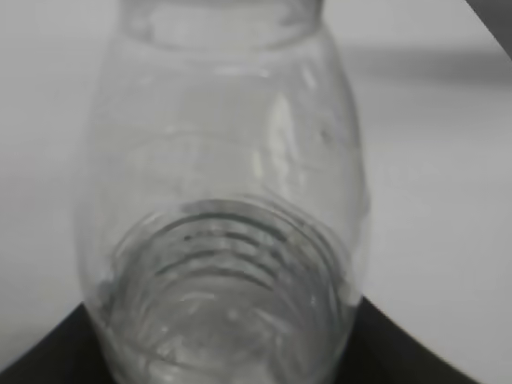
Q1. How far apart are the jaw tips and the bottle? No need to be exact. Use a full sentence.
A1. The Euclidean distance from the gripper fingertips to the bottle is 13 cm.

